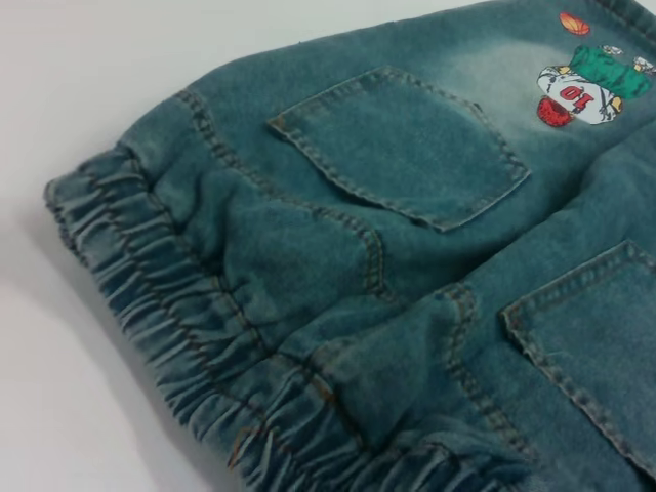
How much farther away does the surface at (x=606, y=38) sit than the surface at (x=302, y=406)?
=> 273 millimetres
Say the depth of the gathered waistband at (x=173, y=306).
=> 241 millimetres
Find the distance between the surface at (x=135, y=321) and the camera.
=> 236 millimetres
